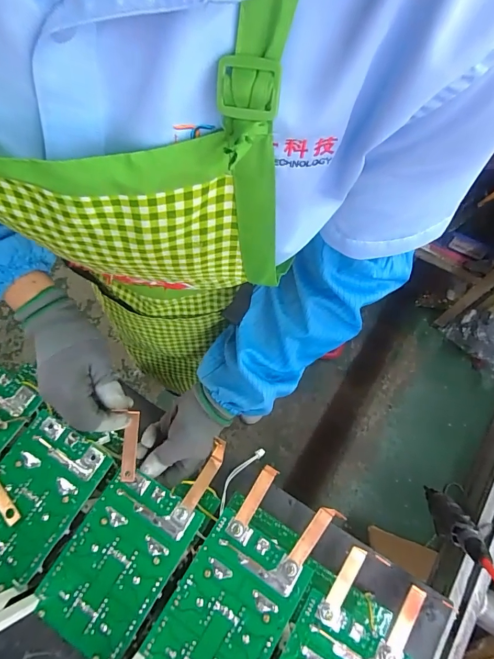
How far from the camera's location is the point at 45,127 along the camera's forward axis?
0.186 metres

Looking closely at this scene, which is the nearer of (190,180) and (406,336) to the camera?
(190,180)

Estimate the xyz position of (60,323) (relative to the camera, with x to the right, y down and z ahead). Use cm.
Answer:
(-18.1, -0.6, 37.6)

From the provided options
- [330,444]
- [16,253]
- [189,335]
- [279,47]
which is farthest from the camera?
[330,444]

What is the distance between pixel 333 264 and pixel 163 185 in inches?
6.93

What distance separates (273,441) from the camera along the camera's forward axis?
4.155 ft

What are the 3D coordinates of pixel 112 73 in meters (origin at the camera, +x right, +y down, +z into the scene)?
(-0.059, -0.114, 0.172)

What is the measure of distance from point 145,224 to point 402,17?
0.149 metres

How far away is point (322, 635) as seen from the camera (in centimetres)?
37.1

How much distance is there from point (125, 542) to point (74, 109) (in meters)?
0.405

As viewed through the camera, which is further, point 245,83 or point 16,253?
point 16,253

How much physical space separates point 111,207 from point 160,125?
0.172 ft

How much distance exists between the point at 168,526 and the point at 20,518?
162 millimetres

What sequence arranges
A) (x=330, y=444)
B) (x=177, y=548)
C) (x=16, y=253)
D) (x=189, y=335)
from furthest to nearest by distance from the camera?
(x=330, y=444) > (x=189, y=335) > (x=177, y=548) > (x=16, y=253)

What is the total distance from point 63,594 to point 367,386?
1118 mm

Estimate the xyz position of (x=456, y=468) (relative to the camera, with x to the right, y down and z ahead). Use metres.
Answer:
(0.672, 0.446, 1.201)

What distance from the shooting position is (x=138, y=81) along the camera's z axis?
171 mm

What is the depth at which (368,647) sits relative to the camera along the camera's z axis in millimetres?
367

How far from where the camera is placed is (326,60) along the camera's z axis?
164 mm

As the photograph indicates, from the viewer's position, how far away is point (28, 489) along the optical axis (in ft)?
1.410

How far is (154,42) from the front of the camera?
0.519 ft

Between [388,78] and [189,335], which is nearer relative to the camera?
[388,78]

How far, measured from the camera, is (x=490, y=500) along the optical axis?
0.544 metres
